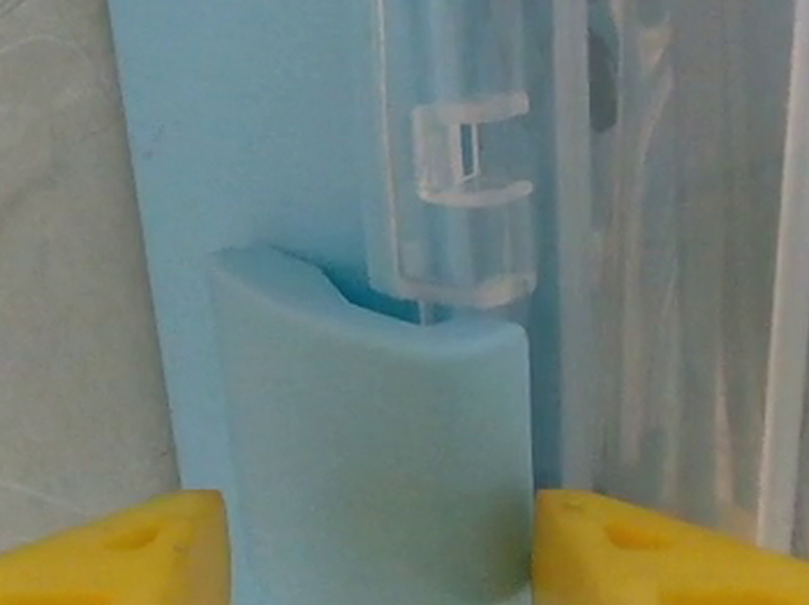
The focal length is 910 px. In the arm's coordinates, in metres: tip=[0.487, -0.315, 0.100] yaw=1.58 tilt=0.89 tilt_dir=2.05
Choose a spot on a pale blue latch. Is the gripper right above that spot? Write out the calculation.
Pale blue latch: pixel (375, 472)
Spot straight below the gripper: (308, 510)
Gap right in the picture ≈ 0.004 m
Gap up in the picture ≈ 0.005 m
Picture right, in the arm's axes = (cos(yaw), sin(yaw)) = (cos(1.58), sin(1.58)) = (-0.009, 1.000)
Picture up, in the arm's axes = (-sin(yaw), cos(yaw)) = (-1.000, -0.009)
Move = gap right * picture right + gap up * picture up = 0.004 * (-0.009, 1.000) + 0.005 * (-1.000, -0.009) = (-0.005, 0.004) m
Goal = tip + move = (0.487, -0.315) + (-0.005, 0.004) = (0.482, -0.311) m
Distance to move = sqrt((-0.005)^2 + 0.004^2) = 0.006 m
Lined up (within 0.02 m)? 0.006 < 0.02, so yes
